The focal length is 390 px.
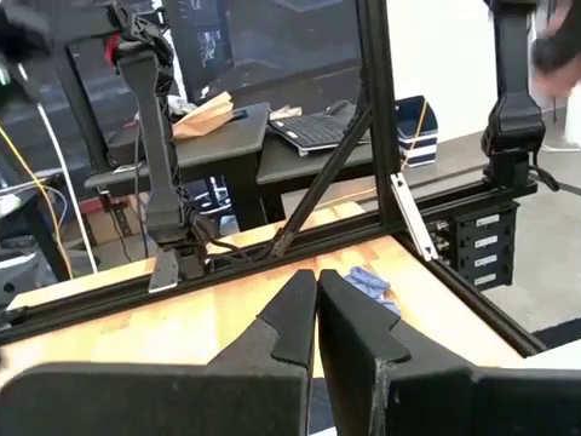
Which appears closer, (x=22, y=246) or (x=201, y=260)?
(x=201, y=260)

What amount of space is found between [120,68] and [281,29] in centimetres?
261.7

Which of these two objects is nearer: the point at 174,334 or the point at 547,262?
the point at 174,334

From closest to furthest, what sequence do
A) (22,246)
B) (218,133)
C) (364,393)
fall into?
1. (364,393)
2. (218,133)
3. (22,246)

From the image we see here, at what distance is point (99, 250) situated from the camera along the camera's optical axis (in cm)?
286.4

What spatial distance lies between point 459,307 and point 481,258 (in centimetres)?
28.2

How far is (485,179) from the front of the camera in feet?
2.57

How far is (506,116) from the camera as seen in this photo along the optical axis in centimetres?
67.9

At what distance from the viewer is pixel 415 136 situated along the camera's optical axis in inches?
126.52

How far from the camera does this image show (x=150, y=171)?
1.947 ft

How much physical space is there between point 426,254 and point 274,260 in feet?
0.82

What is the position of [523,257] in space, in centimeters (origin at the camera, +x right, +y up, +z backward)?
(114.8, -19.5, -198.6)

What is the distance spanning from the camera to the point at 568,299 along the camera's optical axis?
1681 mm

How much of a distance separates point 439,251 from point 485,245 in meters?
0.09

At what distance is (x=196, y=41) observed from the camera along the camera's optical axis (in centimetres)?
110.7

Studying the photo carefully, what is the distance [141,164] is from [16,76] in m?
0.61

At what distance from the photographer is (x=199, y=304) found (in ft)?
2.08

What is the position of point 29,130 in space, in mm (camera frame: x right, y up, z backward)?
(-1841, 620, -2653)

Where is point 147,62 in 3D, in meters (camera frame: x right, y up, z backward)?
(-0.213, 0.231, -0.571)

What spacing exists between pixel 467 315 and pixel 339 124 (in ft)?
2.47

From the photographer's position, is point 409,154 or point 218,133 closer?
point 218,133

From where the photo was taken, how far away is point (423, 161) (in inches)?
130.36

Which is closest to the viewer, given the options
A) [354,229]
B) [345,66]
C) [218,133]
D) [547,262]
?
[354,229]
